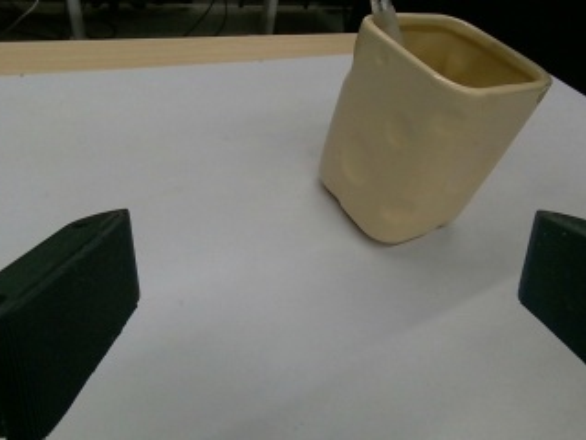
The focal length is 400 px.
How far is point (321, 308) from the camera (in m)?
0.210
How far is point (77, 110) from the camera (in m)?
0.282
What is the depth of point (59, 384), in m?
0.065
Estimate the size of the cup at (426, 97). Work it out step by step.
Physical size ~ 13.2 cm
Edge pixels: (349, 215), (473, 28)
Size in the image = sqrt((473 - 349)**2 + (215 - 28)**2) = 224 px
